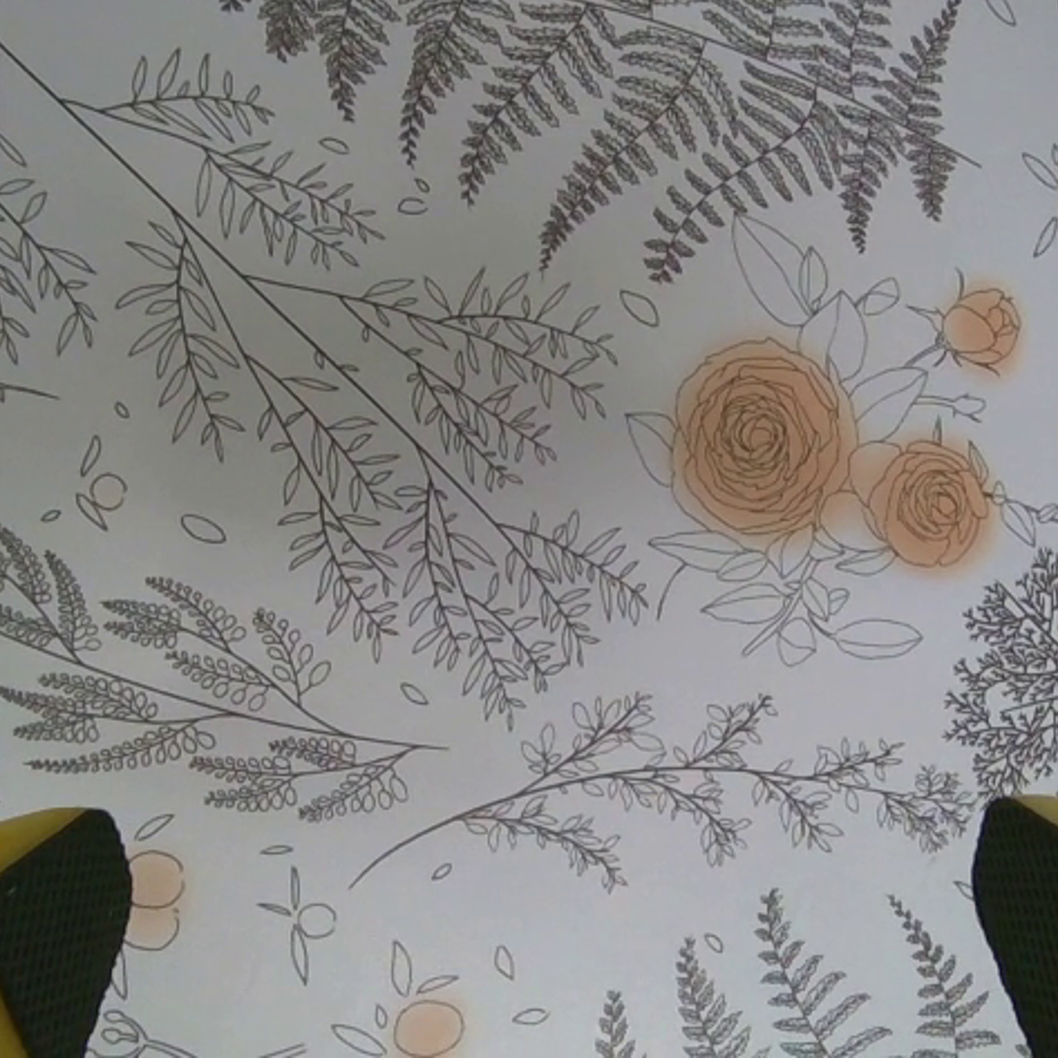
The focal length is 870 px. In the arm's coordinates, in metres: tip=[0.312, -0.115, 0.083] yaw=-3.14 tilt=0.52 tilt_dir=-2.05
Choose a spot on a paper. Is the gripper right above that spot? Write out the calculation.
Paper: pixel (535, 466)
Spot straight below the gripper: (448, 711)
Gap right in the image ≈ 0.017 m
Gap up in the image ≈ 0.046 m
Image right, in the arm's axes = (cos(yaw), sin(yaw)) = (cos(-3.14), sin(-3.14)) = (-1.000, -0.002)
Image up, in the arm's axes = (-sin(yaw), cos(yaw)) = (0.002, -1.000)
Move = gap right · image right + gap up · image up = 0.017 · (-1.000, -0.002) + 0.046 · (0.002, -1.000) = (-0.017, -0.046) m
Target = tip + move = (0.312, -0.115) + (-0.017, -0.046) = (0.295, -0.161) m
Length of the move = √((-0.017)² + (-0.046)²) = 0.049 m
Lined up (within 0.02 m)? 0.049 ≥ 0.02, so no
